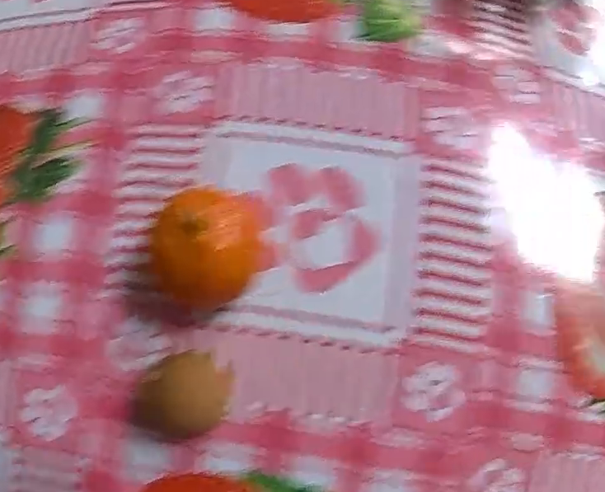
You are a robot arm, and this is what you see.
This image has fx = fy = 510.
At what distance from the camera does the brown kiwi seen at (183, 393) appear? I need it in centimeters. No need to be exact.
Estimated at 13 cm.

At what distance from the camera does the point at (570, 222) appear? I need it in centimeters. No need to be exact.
Estimated at 17 cm.

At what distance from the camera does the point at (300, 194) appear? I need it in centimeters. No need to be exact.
Estimated at 17 cm.

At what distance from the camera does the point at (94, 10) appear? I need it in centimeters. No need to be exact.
Estimated at 19 cm.

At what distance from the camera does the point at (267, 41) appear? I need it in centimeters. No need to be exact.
Estimated at 19 cm.

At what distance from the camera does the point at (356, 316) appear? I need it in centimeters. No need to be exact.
Estimated at 16 cm.

